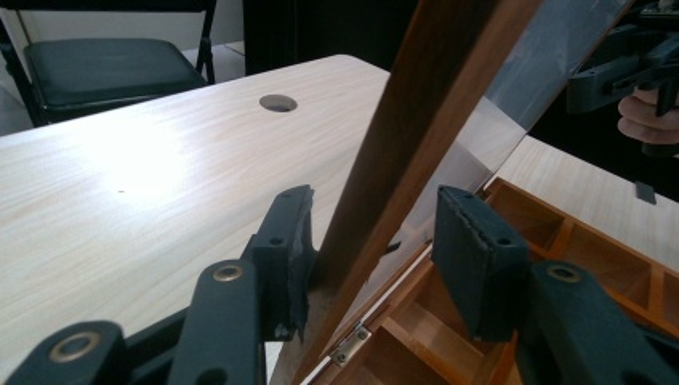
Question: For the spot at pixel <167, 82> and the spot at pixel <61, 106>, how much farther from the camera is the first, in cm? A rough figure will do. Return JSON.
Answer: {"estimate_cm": 13}

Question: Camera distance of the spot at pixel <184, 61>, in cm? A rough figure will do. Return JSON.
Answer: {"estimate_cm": 104}

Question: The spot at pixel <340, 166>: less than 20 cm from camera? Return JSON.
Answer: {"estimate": false}

